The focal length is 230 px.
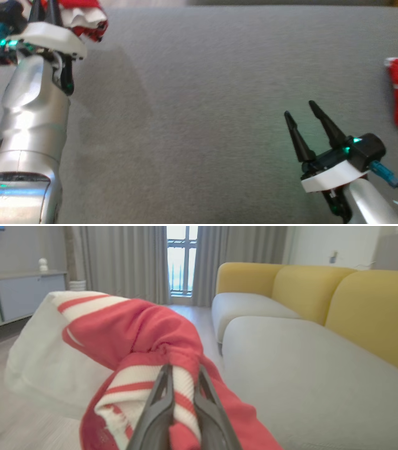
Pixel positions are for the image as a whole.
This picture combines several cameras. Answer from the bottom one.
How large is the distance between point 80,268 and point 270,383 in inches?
133.00

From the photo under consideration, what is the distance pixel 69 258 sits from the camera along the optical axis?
2757mm

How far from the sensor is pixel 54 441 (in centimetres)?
80.9

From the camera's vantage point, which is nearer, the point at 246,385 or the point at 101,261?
the point at 246,385

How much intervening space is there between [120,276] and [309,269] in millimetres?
2675

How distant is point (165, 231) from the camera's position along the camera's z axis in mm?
3323

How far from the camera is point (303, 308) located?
174.8 centimetres

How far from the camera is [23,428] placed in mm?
857

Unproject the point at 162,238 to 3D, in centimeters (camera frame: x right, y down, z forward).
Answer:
(-53.5, -145.3, 334.3)

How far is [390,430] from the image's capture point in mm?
490

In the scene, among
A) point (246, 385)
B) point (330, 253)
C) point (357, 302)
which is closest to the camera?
point (246, 385)

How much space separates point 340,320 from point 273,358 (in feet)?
2.489

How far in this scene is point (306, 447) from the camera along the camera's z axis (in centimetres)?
45.9

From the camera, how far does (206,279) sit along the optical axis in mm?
3492

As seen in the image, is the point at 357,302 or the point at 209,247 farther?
the point at 209,247

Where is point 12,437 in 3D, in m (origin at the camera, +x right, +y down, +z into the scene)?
(-0.740, 0.395, 0.801)

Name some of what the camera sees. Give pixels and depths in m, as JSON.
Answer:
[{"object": "red-and-white garment", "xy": [126, 328], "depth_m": 0.116}]

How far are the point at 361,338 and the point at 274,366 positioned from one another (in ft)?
2.180
